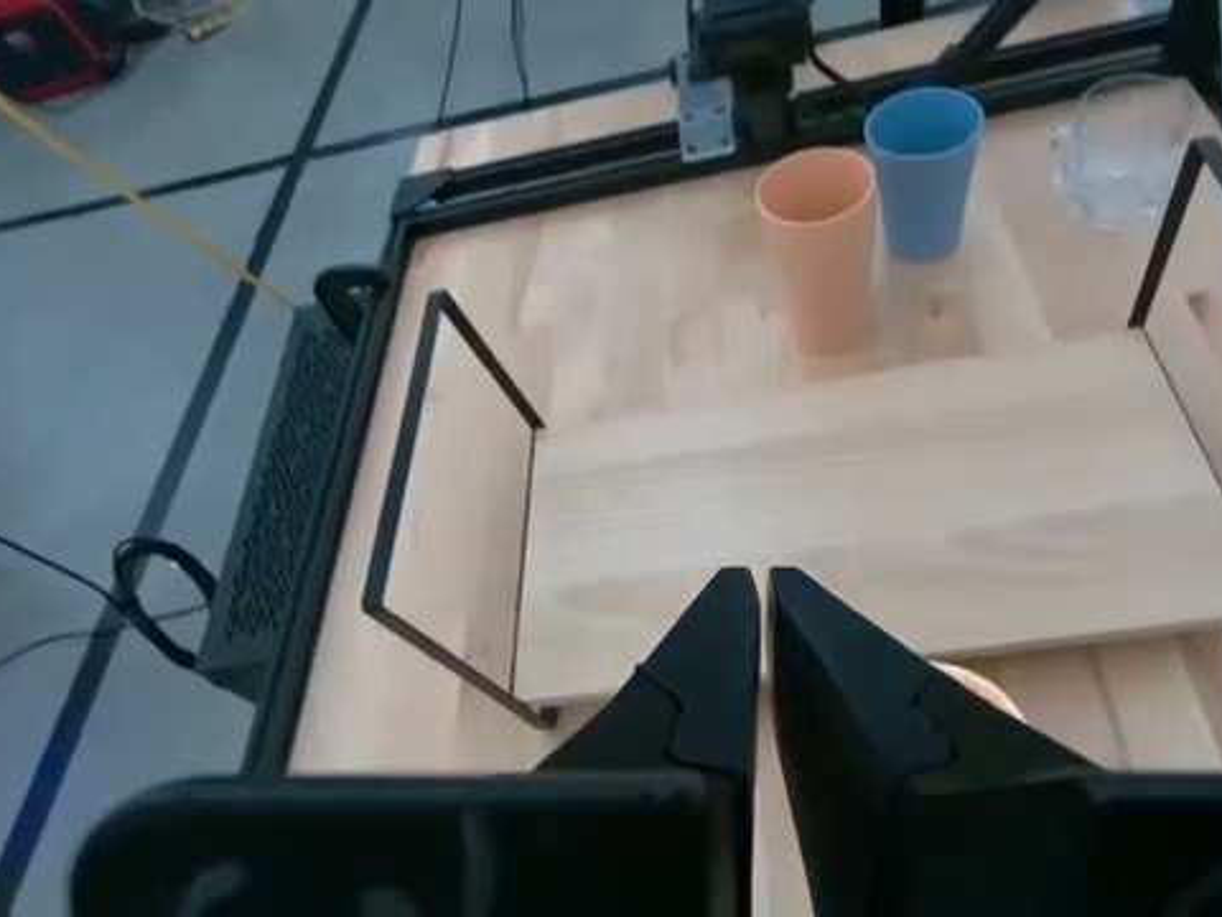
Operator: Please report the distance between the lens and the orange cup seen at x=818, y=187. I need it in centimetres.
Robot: Roughly 57.7 cm from the viewpoint.
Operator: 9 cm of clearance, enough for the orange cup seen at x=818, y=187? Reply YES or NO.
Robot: YES
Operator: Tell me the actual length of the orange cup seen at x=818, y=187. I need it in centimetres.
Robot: I make the orange cup seen at x=818, y=187 about 14.4 cm.
